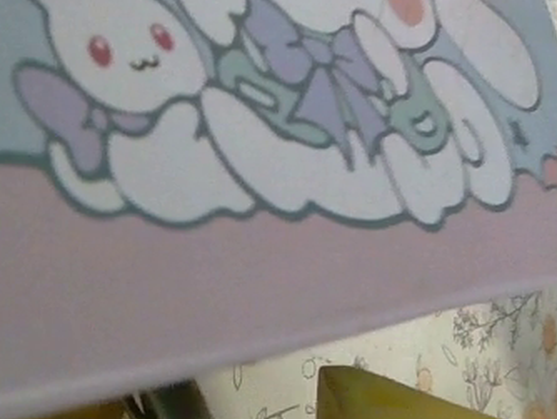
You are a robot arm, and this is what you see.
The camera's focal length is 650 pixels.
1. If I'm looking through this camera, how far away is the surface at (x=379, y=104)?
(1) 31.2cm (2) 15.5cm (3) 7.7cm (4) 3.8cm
(3)
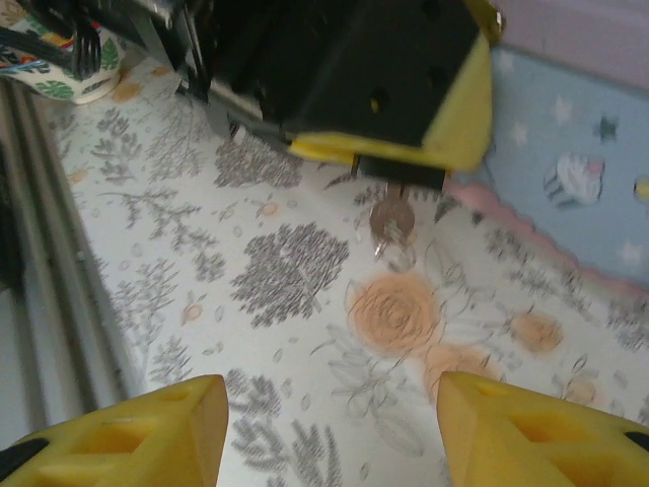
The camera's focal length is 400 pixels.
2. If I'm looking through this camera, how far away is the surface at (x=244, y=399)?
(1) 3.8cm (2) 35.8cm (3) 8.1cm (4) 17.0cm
(4)
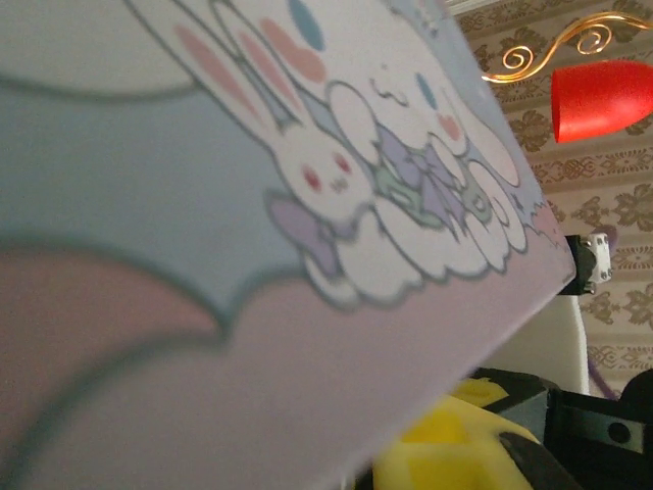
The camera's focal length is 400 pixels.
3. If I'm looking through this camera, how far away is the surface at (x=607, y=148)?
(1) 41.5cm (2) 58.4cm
(2)
